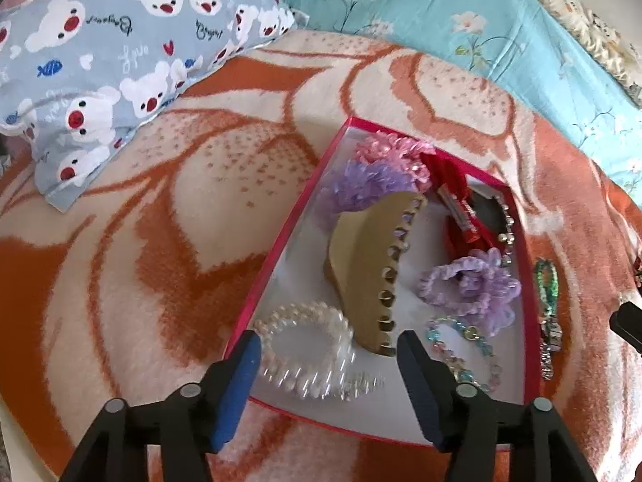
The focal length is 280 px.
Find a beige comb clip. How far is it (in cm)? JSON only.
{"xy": [367, 243], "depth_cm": 17.2}
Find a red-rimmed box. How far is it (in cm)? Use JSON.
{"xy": [292, 274], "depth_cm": 17.7}
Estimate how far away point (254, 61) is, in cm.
36.7
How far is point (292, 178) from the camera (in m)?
0.24
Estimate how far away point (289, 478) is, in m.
0.12
